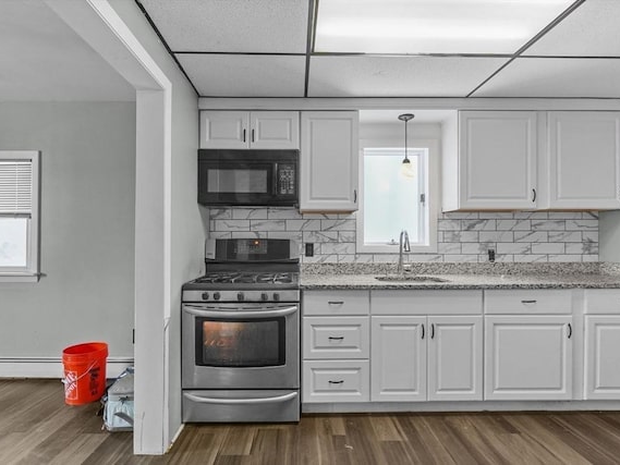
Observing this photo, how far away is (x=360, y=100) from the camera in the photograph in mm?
3079

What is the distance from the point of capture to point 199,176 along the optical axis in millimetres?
3002

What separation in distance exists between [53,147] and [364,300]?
9.39 ft

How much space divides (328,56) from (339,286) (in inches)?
56.1

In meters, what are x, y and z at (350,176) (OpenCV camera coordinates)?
(0.30, -0.42, 3.09)

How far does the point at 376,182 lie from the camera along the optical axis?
3569mm

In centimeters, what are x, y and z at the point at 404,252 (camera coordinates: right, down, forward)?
(79, 16, 343)

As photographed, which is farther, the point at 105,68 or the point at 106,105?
the point at 106,105

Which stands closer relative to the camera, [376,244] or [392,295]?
[392,295]

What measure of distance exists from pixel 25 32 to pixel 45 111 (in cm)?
134

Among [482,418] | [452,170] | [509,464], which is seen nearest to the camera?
[509,464]

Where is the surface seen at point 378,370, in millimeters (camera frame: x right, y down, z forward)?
(458, 926, 2752)

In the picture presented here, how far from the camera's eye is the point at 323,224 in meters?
3.42

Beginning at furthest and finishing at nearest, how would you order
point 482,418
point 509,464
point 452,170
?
point 452,170
point 482,418
point 509,464

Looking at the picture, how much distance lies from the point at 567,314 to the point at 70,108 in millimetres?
4125

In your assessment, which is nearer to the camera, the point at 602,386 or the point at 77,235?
the point at 602,386

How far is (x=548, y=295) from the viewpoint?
9.16 ft

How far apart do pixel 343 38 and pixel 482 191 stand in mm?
1614

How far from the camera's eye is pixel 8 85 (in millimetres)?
3052

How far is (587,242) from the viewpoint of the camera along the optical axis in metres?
3.46

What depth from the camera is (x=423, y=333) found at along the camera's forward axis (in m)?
2.76

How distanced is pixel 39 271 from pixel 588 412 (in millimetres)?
4315

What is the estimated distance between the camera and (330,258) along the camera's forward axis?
3418 mm
